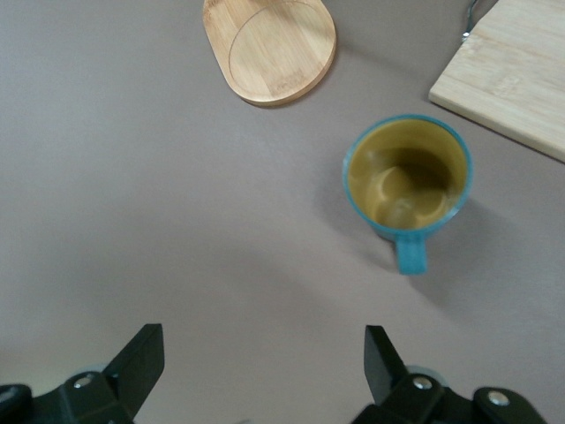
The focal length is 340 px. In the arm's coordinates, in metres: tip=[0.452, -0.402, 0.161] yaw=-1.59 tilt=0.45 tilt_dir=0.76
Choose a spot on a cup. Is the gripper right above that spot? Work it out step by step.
Cup: pixel (409, 167)
Spot straight below the gripper: (333, 319)
Gap right in the picture ≈ 0.079 m
Gap up in the picture ≈ 0.135 m
Picture right, in the arm's axes = (cos(yaw), sin(yaw)) = (cos(-1.59), sin(-1.59)) = (-0.019, -1.000)
Picture up, in the arm's axes = (-sin(yaw), cos(yaw)) = (1.000, -0.019)
Move = gap right · picture right + gap up · picture up = 0.079 · (-0.019, -1.000) + 0.135 · (1.000, -0.019) = (0.133, -0.082) m
Goal = tip + move = (0.452, -0.402) + (0.133, -0.082) = (0.585, -0.484) m
Distance to move = √(0.133² + (-0.082)²) = 0.156 m
Lined up (within 0.02 m)? 0.156 ≥ 0.02, so no
